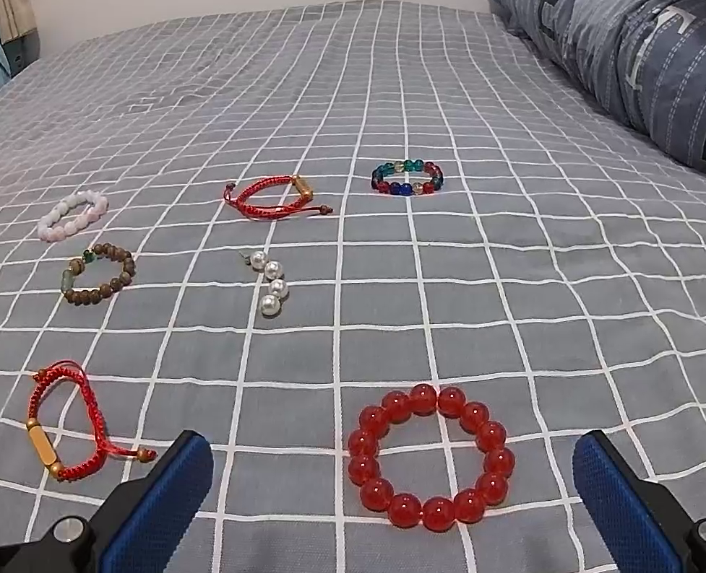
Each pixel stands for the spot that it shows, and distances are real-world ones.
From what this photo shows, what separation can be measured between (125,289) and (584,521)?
294 millimetres

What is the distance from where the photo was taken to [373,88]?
0.639 m

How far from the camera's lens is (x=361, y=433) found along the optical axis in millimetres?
189

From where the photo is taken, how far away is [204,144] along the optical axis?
1.535ft

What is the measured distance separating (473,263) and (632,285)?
11.3 cm

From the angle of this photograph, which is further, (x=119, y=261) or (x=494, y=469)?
(x=119, y=261)

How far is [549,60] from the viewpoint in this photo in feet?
2.629

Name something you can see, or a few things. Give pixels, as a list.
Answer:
- red bead bracelet (427,465)

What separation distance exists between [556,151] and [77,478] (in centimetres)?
50.3

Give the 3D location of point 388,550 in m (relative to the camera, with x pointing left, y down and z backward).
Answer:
(-0.012, 0.101, -0.149)

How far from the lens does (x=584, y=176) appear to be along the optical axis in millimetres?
376

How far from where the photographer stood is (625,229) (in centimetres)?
30.3

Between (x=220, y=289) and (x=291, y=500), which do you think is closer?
(x=291, y=500)

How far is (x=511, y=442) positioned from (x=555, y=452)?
2.2 cm

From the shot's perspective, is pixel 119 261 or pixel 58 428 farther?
pixel 119 261

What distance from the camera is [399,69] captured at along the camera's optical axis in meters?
0.725

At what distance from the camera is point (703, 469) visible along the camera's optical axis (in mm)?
152

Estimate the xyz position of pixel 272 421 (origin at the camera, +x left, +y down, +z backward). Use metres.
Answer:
(0.039, 0.063, -0.201)
